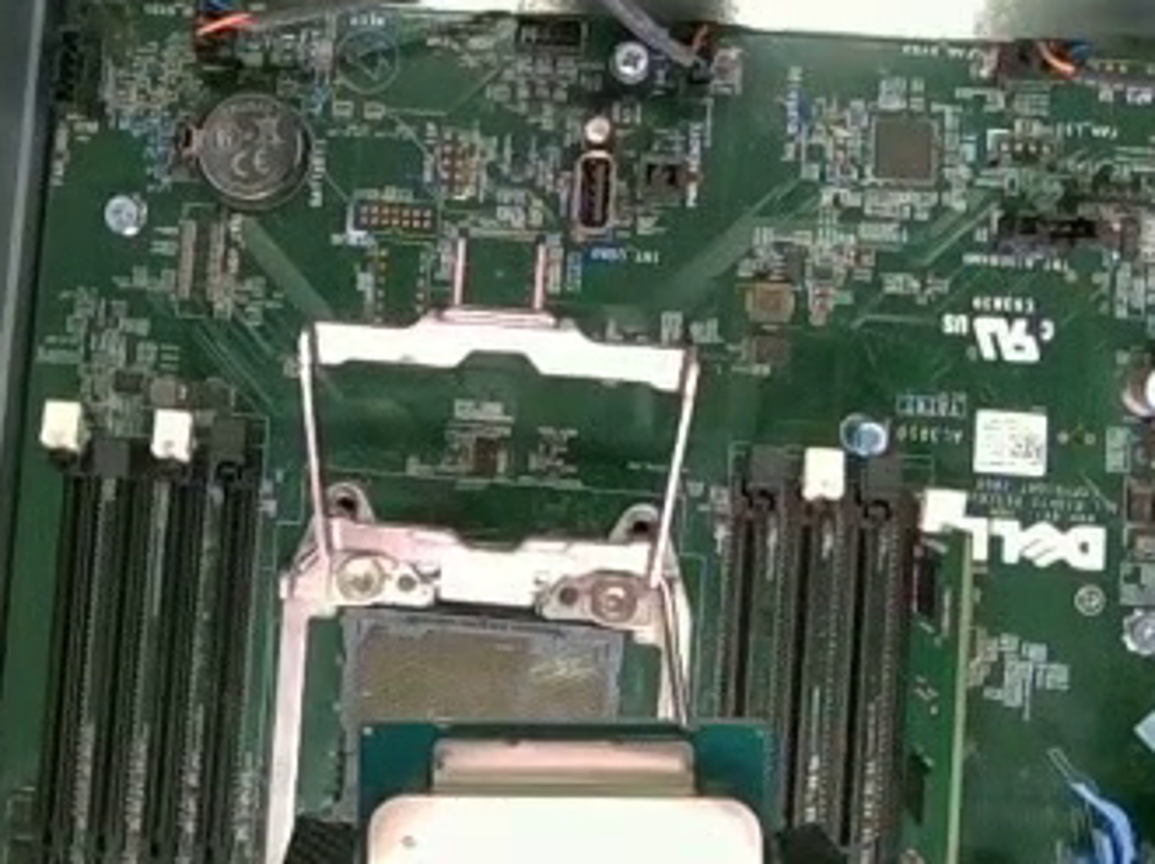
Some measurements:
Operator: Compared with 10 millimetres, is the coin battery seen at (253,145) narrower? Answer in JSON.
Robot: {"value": false}
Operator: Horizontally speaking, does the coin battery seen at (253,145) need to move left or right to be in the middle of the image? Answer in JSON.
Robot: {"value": "right"}
